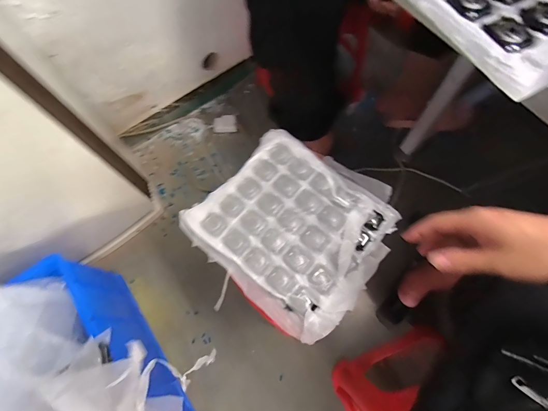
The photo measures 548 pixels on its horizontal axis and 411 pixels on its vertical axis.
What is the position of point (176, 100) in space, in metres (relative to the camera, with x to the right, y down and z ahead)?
(-0.352, -0.382, 1.105)

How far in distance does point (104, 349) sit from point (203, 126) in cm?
81.3

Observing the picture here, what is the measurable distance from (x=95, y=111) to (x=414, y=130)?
0.995 meters

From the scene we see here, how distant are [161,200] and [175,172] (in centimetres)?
11.9

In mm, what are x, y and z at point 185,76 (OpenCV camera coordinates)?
(-313, -453, 1074)

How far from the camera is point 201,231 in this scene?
571 millimetres

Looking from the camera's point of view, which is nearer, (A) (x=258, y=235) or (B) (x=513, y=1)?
(B) (x=513, y=1)

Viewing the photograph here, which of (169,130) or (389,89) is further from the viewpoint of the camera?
(169,130)

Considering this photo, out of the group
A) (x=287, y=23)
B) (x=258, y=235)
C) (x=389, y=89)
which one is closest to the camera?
(x=258, y=235)

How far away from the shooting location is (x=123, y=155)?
3.391 ft

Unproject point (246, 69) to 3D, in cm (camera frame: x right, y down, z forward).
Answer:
(-10.2, -50.9, 114.1)

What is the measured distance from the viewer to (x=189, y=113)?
3.834ft

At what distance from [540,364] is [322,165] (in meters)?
0.413

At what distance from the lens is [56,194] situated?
733 mm

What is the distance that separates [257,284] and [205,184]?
62.8cm

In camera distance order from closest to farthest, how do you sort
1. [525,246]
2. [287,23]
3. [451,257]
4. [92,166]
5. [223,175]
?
[525,246]
[451,257]
[92,166]
[287,23]
[223,175]

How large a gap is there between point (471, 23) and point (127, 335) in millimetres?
942

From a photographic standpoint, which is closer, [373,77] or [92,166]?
[92,166]

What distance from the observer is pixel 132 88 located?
977mm

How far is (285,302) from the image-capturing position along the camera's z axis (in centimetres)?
52.7

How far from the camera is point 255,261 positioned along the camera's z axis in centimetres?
54.8

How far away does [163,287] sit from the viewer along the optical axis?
95.8 centimetres

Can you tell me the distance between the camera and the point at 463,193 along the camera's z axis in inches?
39.45
